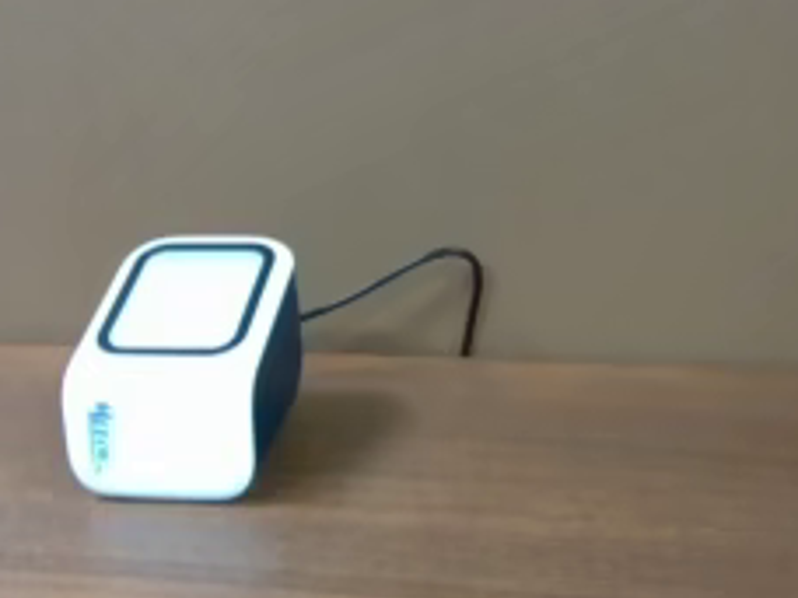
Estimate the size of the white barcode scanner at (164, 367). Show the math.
True size: about 10.3 cm
Opposite edges: (68, 367), (299, 367)
Size in the image = 299 - 68 = 231 px
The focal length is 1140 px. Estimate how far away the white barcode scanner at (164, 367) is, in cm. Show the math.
Distance = focal length * true size / size in the image = 1140 * 10.3 / 231 = 50.8 cm
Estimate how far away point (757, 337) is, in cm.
61.7
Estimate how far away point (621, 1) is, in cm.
55.1
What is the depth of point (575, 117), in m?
0.580
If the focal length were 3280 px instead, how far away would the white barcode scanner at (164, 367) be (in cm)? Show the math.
Distance = focal length * true size / size in the image = 3280 * 10.3 / 231 = 146.3 cm
